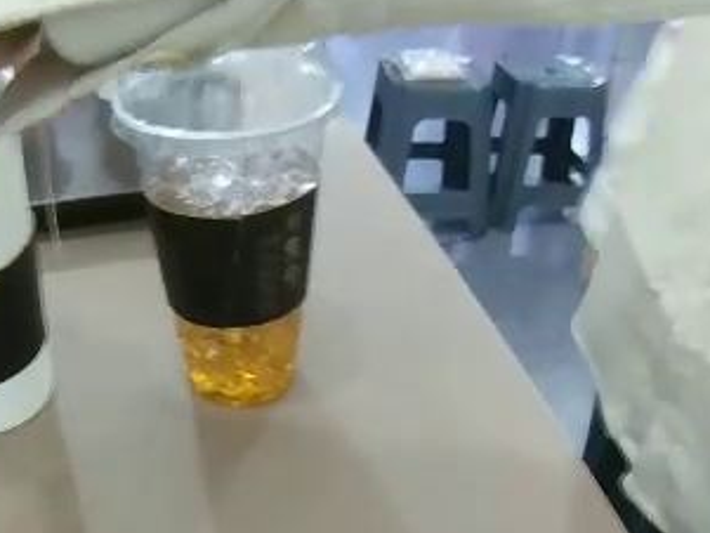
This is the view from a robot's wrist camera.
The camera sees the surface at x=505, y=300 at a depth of 2018 millimetres.
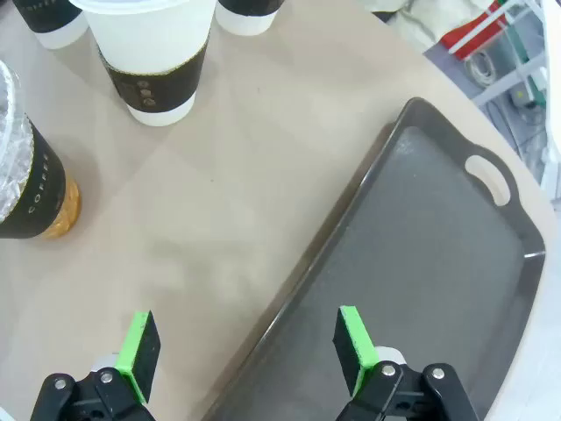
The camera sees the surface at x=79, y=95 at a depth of 232 millimetres.
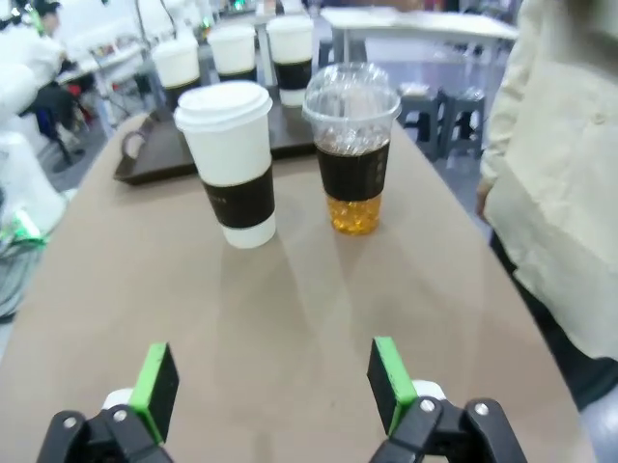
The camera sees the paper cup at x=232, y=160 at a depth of 304 millimetres.
